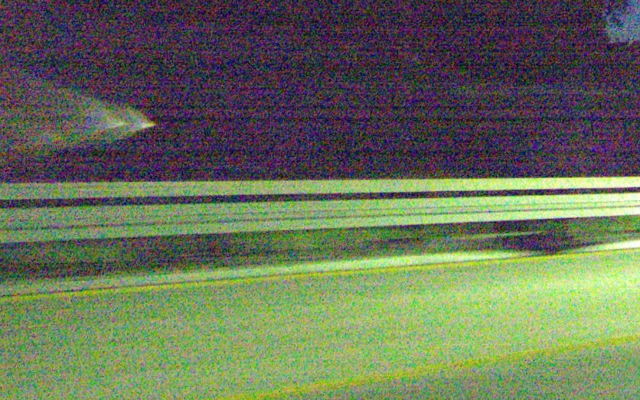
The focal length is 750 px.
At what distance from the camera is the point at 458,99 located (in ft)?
251

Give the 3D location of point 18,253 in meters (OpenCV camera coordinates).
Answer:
(-3.16, 0.53, 8.98)

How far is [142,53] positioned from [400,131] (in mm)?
24983

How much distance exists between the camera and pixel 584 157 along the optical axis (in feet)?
246

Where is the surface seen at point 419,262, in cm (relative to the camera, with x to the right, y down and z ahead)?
(118, 72, 889)

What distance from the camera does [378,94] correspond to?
73.3 metres

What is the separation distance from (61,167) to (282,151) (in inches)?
620

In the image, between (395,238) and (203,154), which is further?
(203,154)

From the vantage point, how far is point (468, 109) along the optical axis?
75355 mm

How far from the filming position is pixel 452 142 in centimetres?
6968

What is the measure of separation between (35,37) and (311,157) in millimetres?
28204

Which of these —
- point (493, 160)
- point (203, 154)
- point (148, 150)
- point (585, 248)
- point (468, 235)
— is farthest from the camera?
point (493, 160)

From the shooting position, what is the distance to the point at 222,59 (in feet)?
252

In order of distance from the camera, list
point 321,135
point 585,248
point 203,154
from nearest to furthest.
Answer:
1. point 585,248
2. point 203,154
3. point 321,135

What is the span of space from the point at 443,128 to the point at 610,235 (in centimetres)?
6186

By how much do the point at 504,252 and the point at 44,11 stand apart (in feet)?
239

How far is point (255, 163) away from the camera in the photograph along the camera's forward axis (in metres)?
57.6

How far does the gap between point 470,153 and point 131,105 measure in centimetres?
2928

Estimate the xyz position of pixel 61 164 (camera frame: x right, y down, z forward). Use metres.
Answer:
(-15.77, -2.26, 51.34)

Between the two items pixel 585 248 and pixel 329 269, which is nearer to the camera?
pixel 329 269

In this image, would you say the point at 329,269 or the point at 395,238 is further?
the point at 395,238

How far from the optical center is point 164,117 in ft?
197

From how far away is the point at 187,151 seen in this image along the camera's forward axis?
181 ft
